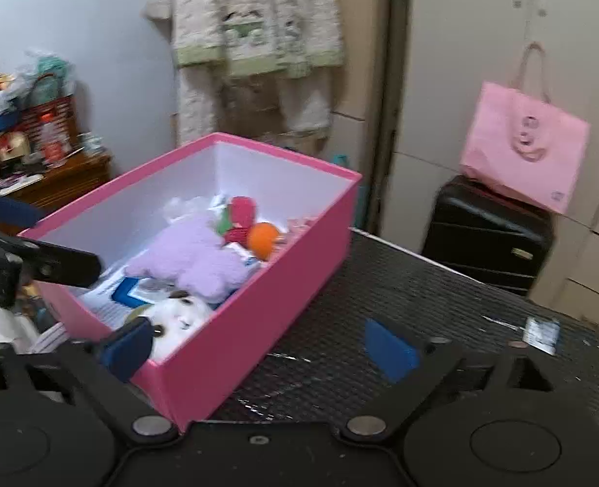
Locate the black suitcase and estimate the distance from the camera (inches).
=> 488,238, 33.2 inches
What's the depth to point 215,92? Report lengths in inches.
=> 39.6
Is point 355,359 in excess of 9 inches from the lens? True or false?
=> true
